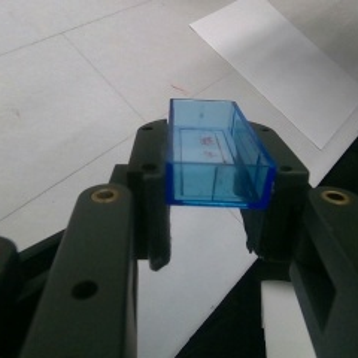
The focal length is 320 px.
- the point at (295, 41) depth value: 30cm
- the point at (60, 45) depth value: 22cm
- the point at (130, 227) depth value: 7cm
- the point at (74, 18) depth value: 23cm
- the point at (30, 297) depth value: 7cm
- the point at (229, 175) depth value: 9cm
